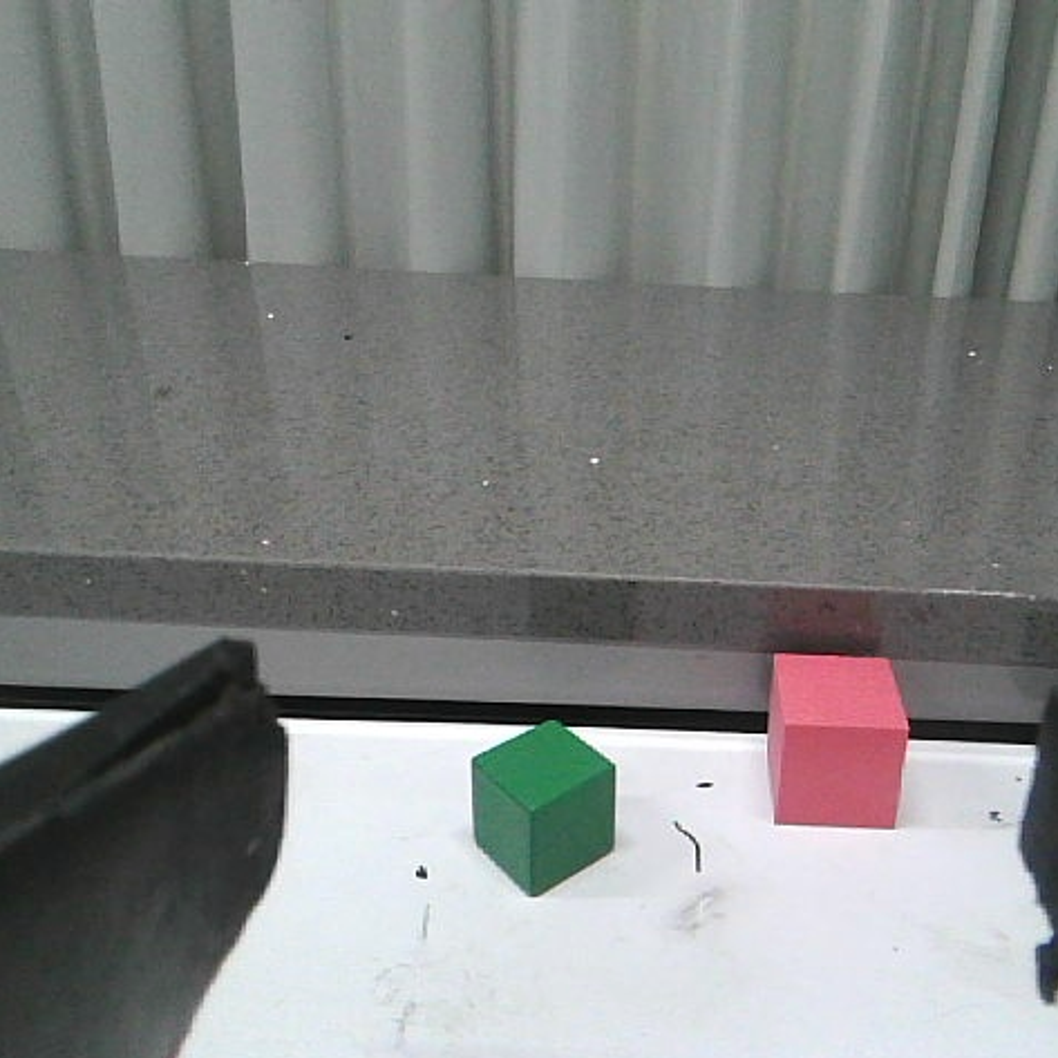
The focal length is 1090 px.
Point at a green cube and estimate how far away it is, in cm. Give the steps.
Position in the image: (546, 788)
Edges: (477, 842), (611, 765)
Size in pixels = sqrt((611 - 477)**2 + (842 - 765)**2) = 155 px
Physical size ~ 7.4 cm
Depth = focal length * physical size / size in pixels = 1090 * 7.4 / 155 = 52.0 cm
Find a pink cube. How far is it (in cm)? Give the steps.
Position in the image: (835, 714)
Edges: (833, 823), (841, 658)
Size in pixels = sqrt((841 - 833)**2 + (823 - 658)**2) = 165 px
Physical size ~ 8.0 cm
Depth = focal length * physical size / size in pixels = 1090 * 8.0 / 165 = 52.8 cm
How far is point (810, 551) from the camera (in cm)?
59.6
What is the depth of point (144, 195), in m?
1.091
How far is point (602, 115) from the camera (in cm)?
105.4
